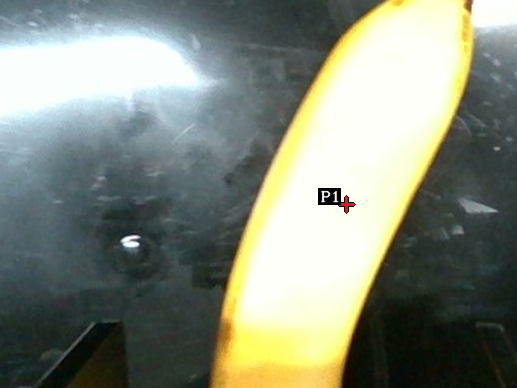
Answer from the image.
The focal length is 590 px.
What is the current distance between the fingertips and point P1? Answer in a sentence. The gap is 5.4 cm.
